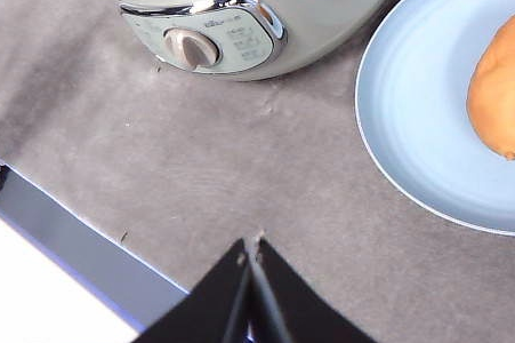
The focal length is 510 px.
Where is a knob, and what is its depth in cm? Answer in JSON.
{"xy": [192, 48], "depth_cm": 35.4}
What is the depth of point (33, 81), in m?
0.56
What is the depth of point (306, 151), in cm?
38.7
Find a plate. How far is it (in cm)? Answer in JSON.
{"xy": [423, 52], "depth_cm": 37.1}
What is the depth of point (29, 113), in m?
0.54
